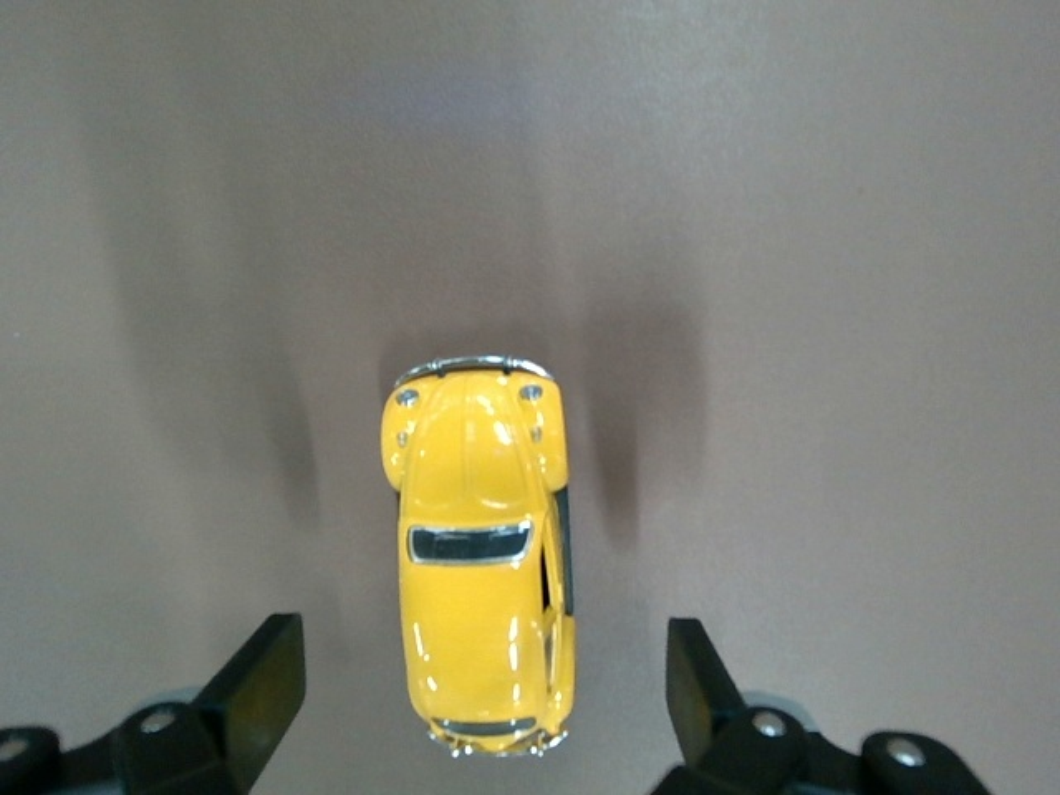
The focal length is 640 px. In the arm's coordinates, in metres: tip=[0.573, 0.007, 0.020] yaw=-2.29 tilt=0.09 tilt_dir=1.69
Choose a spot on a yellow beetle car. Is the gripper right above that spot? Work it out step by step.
Yellow beetle car: at (481, 572)
Going straight down, the gripper lands at: (491, 633)
Offset right in the picture ≈ -0.001 m
Offset up in the picture ≈ 0.023 m
Picture right, in the arm's axes = (cos(yaw), sin(yaw)) = (cos(-2.29), sin(-2.29)) = (-0.659, -0.752)
Picture up, in the arm's axes = (-sin(yaw), cos(yaw)) = (0.752, -0.659)
Move = offset right × picture right + offset up × picture up = -0.001 × (-0.659, -0.752) + 0.023 × (0.752, -0.659) = (0.018, -0.014) m
New position = tip + move = (0.573, 0.007) + (0.018, -0.014) = (0.591, -0.007) m
Distance to move = √(0.018² + (-0.014)²) = 0.023 m
Lined up (within 0.02 m)? 0.023 ≥ 0.02, so no
